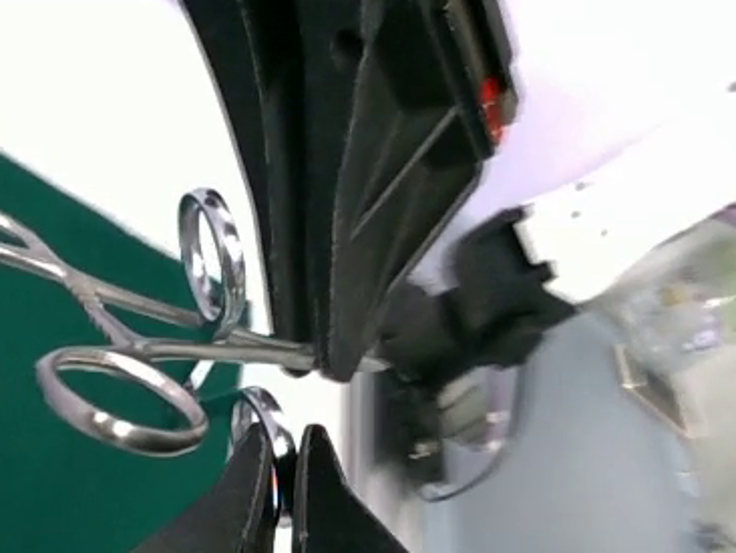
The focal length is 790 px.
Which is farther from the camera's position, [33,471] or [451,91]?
[33,471]

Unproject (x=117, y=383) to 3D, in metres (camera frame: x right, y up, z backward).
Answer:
(-0.134, -0.057, -0.411)

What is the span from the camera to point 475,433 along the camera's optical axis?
0.642 meters

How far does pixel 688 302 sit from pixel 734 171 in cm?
61.3

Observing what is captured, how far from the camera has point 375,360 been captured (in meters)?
0.587

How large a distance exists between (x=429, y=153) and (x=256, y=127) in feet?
0.173

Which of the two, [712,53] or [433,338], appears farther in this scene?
[712,53]

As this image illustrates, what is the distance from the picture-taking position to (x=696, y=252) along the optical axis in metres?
1.055

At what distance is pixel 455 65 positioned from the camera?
0.209m

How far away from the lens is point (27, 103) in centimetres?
48.5

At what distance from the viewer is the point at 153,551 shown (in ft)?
0.271

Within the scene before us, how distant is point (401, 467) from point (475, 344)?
0.100m

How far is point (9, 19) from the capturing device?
517mm

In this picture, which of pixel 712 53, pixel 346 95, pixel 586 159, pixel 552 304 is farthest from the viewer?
pixel 586 159

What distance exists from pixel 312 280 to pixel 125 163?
1.207ft

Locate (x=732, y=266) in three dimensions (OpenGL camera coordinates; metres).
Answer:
(0.475, 0.011, -1.056)

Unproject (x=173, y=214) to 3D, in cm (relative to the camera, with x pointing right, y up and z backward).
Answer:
(-13.1, 4.1, -52.9)

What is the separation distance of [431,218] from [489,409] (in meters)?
0.486

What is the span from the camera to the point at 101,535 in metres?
0.353

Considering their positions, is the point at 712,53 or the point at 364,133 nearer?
the point at 364,133

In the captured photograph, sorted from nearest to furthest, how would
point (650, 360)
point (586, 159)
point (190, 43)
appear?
point (190, 43) → point (586, 159) → point (650, 360)

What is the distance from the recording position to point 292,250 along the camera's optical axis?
195 mm

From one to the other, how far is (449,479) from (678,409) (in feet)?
1.848
